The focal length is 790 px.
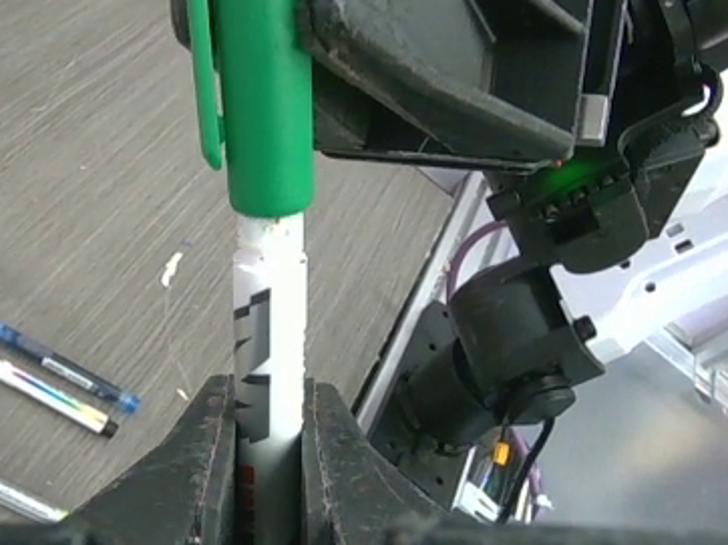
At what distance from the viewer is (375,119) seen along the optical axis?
163 mm

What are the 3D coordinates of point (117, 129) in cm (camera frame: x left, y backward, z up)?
(17.7, -55.3, 10.2)

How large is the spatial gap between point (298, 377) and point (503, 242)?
622mm

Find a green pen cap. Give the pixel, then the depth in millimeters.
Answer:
(256,47), 90 millimeters

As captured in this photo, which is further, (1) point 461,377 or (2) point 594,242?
(1) point 461,377

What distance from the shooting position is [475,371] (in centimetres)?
47.1

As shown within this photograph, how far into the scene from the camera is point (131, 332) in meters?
0.46

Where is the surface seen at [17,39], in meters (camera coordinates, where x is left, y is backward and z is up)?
(0.249, -0.547, 0.168)

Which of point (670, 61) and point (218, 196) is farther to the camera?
point (218, 196)

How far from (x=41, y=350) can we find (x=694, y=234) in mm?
352

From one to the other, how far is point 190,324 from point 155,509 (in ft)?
1.37

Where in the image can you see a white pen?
(266,348)

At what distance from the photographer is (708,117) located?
0.29 meters

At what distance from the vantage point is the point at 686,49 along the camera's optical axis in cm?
24.1

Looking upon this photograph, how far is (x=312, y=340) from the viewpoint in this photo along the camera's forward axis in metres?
0.54

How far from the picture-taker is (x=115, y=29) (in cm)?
61.4

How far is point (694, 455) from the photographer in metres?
0.72

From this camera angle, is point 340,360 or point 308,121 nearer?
point 308,121

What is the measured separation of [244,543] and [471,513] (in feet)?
1.46
